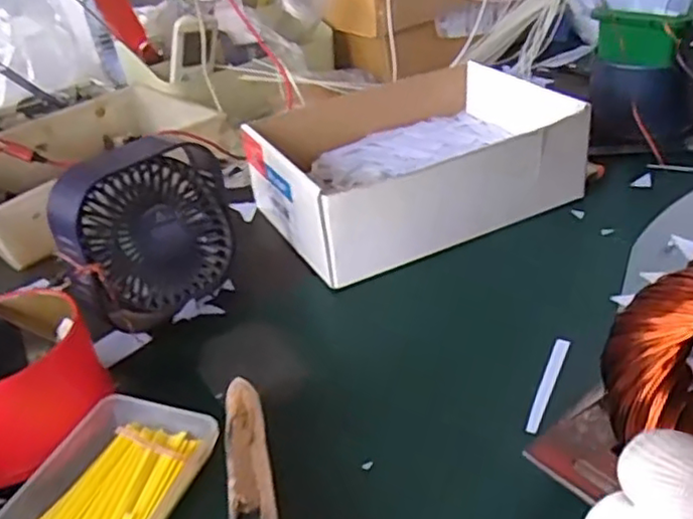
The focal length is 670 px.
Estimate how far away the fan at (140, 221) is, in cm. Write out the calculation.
Edge pixels: (59, 255), (224, 183)
Physical size ≈ 12.6 cm
Size in pixels = √((224 − 59)² + (255 − 183)²) = 180 px
Distance = focal length × physical size ÷ size in pixels = 670 × 12.6 ÷ 180 = 46.9 cm
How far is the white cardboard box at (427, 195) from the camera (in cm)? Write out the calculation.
Edge pixels: (260, 213), (589, 106)
Physical size ≈ 29.1 cm
Size in pixels = √((589 − 260)² + (213 − 106)²) = 346 px
Distance = focal length × physical size ÷ size in pixels = 670 × 29.1 ÷ 346 = 56.3 cm
